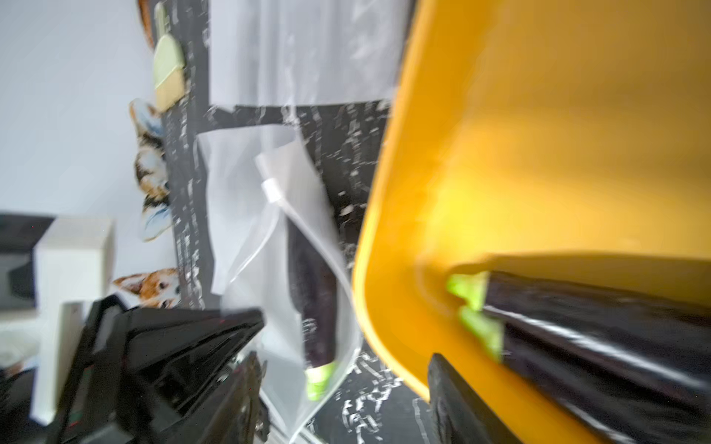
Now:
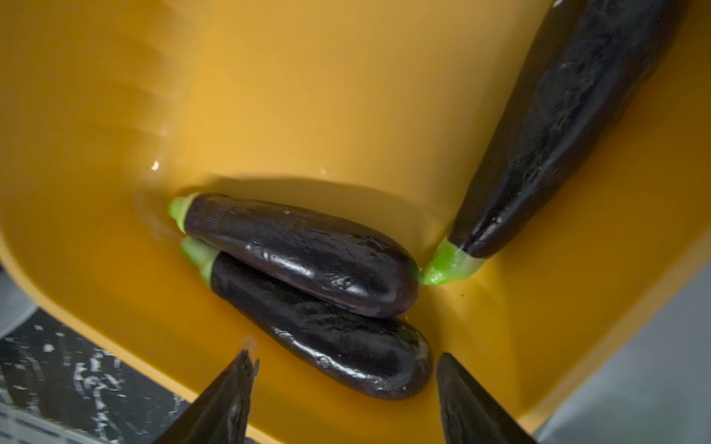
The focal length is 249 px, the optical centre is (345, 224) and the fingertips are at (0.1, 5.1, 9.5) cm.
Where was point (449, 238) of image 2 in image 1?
out of view
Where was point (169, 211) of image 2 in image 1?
[450, 287]
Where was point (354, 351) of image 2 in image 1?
out of view
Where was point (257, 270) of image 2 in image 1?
[577, 358]
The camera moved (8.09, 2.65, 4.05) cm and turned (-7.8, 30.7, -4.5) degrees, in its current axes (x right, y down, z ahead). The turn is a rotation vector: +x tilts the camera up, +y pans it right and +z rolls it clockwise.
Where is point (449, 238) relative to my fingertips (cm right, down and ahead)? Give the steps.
Same point in image 1: out of view, so can't triangulate
Depth by eye ≈ 12.6 cm
Right of the camera = (x - centre x) × depth / focal length = (449 - 345) × 12.6 / 249 = 5.3 cm
Down from the camera = (y - centre y) × depth / focal length = (238 - 224) × 12.6 / 249 = 0.7 cm
Offset = (right, down, depth) - fingertips = (5.3, 0.7, 12.6) - (0.1, 5.1, 9.5) = (5.2, -4.4, 3.1) cm
Is that point where the fingertips would close? no
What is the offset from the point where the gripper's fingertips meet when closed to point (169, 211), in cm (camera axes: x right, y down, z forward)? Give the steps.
Same point in image 1: (450, 287)
Lens distortion: small
With the camera's turn undone = (450, 287) rotated by (7.8, -30.7, 4.5) degrees = (306, 251)
Parallax in x = 306 - 169 = 137 px
Pixels from centre = 306 - 345 = -39 px
Depth = (focal length × move right - pixels from centre × move ahead) / parallax = (249 × 8.09 - (-39) × 4.05) / 137 = (2014.41 - (-157.95)) / 137 = 2172.36 / 137 = 15.9 cm
Right of the camera = (x - centre x) × depth / focal length = (169 - 345) × 15.9 / 249 = -11.2 cm
Down from the camera = (y - centre y) × depth / focal length = (211 - 224) × 15.9 / 249 = -0.8 cm
Offset = (right, down, depth) - fingertips = (-11.2, -0.8, 15.9) - (0.1, 5.1, 9.5) = (-11.3, -5.9, 6.4) cm
Is that point where the fingertips would close? no
